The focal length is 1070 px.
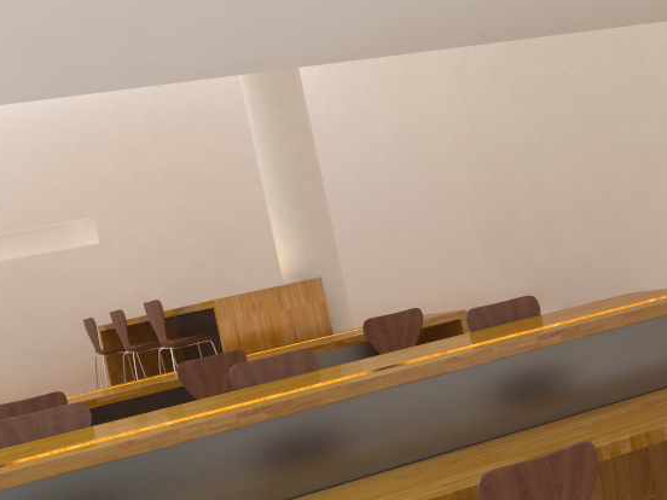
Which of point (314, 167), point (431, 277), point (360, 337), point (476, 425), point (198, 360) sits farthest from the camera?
point (431, 277)

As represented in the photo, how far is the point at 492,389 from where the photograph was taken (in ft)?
12.3

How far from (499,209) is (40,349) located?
4.42 metres

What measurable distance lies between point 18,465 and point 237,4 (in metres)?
2.33

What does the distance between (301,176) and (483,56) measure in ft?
5.55

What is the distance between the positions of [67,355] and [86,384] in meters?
0.33

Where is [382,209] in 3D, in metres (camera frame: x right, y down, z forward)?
(0.44, -0.36, 9.75)

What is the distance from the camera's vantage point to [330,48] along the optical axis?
4.57ft

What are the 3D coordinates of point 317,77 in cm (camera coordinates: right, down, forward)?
(-16, -165, 1042)

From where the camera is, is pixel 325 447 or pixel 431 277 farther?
pixel 431 277

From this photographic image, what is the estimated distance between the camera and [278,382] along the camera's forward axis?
13.5 ft

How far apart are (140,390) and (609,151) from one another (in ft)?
11.2

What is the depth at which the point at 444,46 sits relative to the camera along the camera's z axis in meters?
1.55

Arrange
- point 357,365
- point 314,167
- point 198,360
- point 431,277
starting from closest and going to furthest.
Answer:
point 357,365
point 198,360
point 314,167
point 431,277

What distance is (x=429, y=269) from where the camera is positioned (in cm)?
922

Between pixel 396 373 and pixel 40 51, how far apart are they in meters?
2.62

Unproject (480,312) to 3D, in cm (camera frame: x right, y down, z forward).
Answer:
(65, 28, 478)

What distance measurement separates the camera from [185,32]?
1.15 m

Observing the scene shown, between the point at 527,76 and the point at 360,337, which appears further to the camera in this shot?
the point at 527,76

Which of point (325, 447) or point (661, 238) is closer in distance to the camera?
point (325, 447)

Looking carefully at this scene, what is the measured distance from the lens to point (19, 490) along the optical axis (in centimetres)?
302

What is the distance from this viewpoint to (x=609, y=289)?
7264 mm

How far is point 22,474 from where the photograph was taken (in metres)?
3.02
